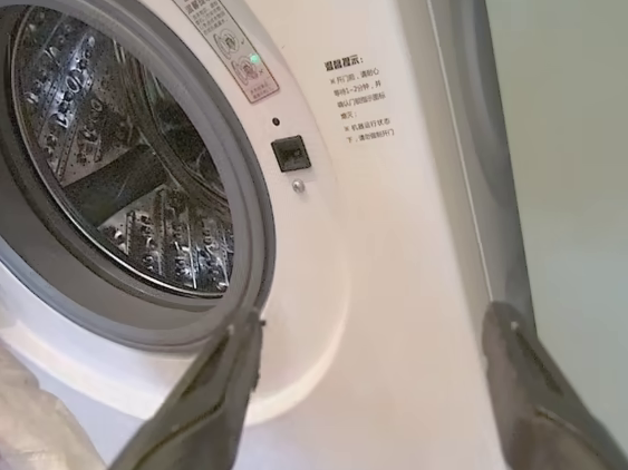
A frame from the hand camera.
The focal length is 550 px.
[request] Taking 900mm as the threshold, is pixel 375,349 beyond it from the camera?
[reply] no
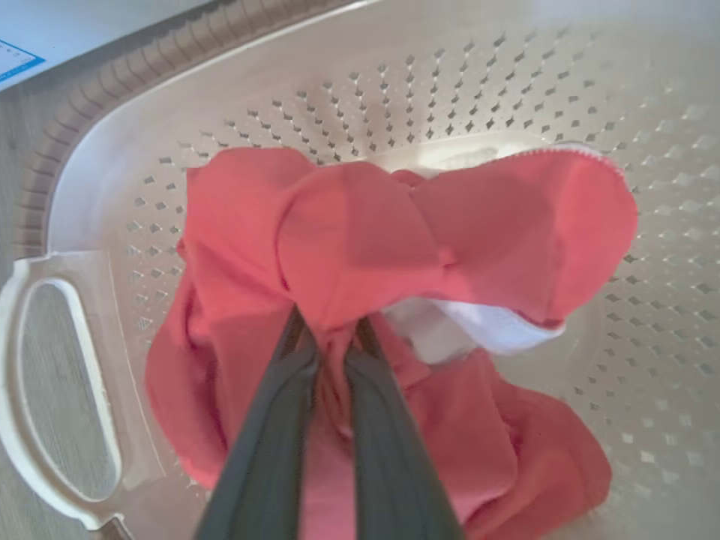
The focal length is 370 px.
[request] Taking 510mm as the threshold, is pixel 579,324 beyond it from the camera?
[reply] no
